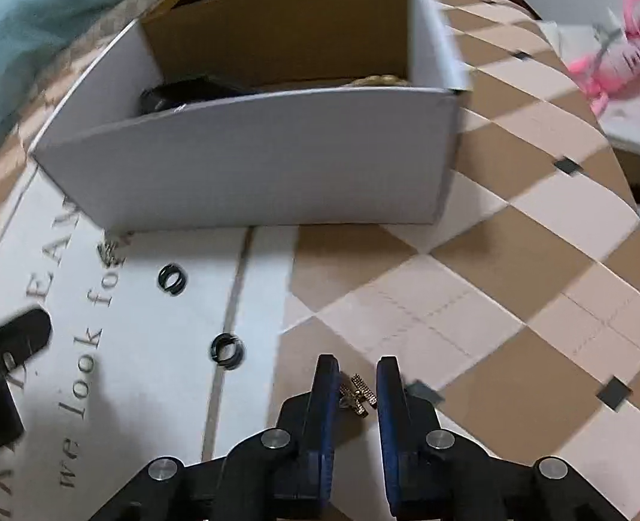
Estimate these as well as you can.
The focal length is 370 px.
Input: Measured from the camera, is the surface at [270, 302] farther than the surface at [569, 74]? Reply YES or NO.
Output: NO
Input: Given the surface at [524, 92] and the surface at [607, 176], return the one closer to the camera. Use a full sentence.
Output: Comparing how far the surface at [524, 92] and the surface at [607, 176] are from the camera, the nearer is the surface at [607, 176].
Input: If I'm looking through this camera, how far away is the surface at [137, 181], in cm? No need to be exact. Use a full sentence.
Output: From the viewpoint of this photo, the surface at [137, 181] is 14 centimeters away.
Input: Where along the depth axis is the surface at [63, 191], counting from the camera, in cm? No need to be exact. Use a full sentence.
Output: Along the camera's viewing axis, the surface at [63, 191] is 15 centimeters out.
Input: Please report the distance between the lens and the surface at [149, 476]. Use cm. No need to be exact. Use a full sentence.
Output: In camera coordinates, the surface at [149, 476] has a depth of 6 centimeters.
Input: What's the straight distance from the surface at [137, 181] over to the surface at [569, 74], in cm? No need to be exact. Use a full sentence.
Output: Between the surface at [137, 181] and the surface at [569, 74], the distance is 29 centimeters.
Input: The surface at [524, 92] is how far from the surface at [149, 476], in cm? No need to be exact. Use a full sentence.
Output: The distance from the surface at [149, 476] to the surface at [524, 92] is 26 centimeters.
